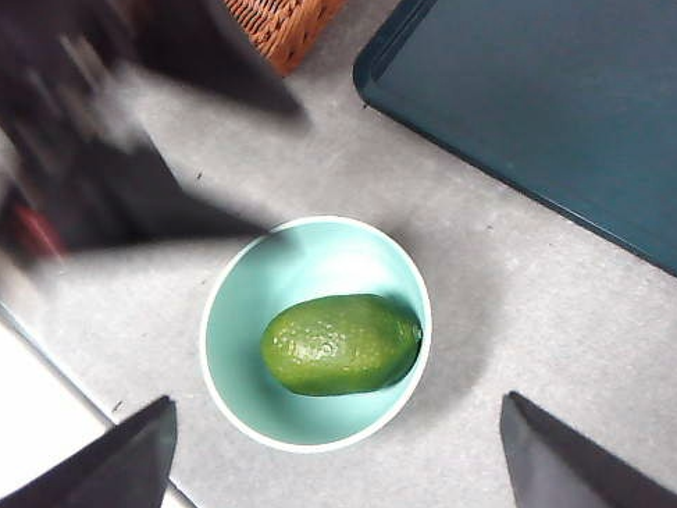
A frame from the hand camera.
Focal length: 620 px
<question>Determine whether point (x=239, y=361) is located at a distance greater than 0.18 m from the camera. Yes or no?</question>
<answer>yes</answer>
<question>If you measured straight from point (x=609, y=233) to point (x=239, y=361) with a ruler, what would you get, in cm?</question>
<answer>Estimated: 21.1 cm.</answer>
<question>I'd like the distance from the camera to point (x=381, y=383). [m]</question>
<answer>0.311 m from the camera.</answer>
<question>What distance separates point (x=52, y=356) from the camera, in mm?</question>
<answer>409 mm or so.</answer>
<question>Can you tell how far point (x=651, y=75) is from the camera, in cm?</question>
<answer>Maybe 36.8 cm.</answer>
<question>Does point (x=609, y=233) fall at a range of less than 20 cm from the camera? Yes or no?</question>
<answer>no</answer>
